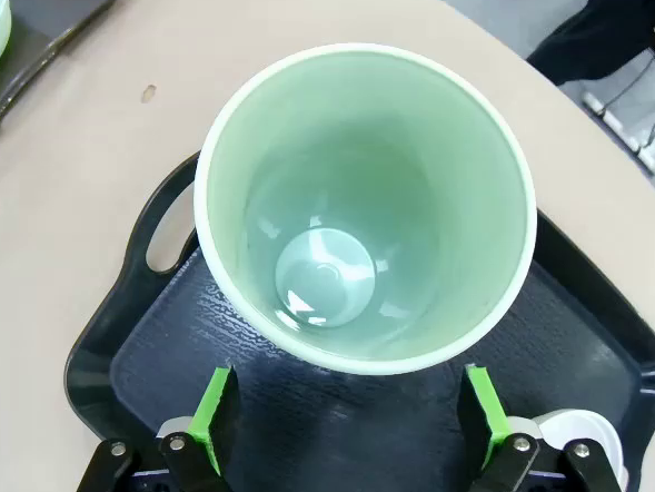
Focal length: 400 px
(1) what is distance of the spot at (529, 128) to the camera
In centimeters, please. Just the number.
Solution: 29.6
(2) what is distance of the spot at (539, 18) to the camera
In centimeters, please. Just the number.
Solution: 134.3
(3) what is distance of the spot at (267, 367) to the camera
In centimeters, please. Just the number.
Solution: 23.7
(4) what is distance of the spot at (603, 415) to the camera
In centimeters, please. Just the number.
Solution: 25.0
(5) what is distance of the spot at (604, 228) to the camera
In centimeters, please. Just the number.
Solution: 28.6
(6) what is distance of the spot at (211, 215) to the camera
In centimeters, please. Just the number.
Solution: 9.5
